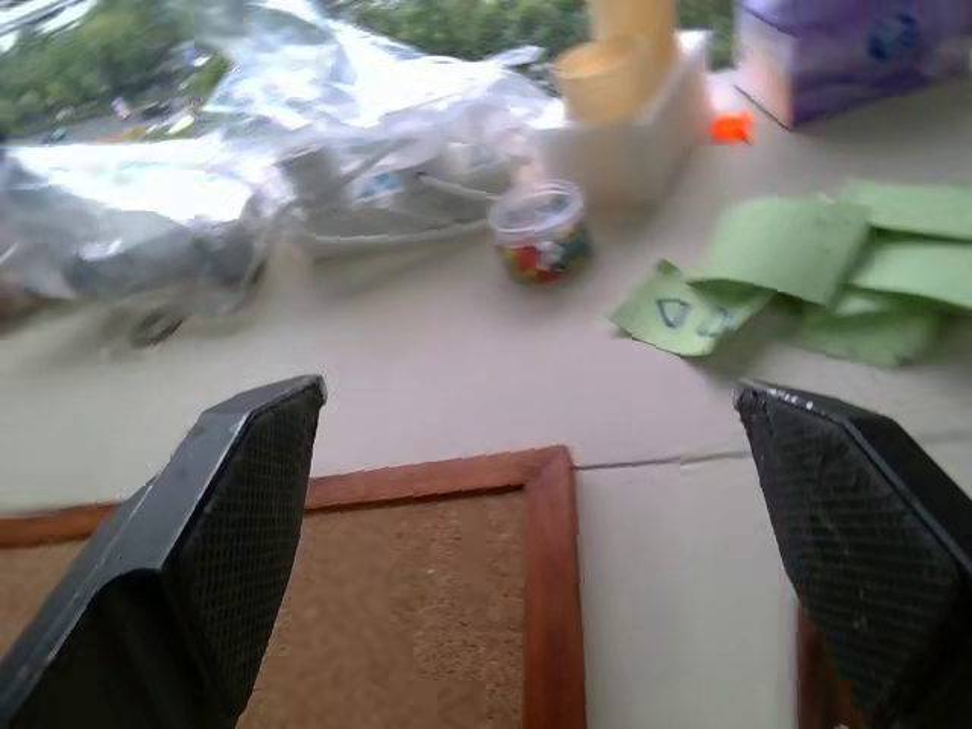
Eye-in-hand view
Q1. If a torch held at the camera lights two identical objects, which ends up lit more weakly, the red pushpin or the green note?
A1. The red pushpin.

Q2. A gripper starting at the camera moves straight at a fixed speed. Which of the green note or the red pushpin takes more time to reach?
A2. The red pushpin.

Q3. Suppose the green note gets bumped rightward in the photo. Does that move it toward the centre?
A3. No.

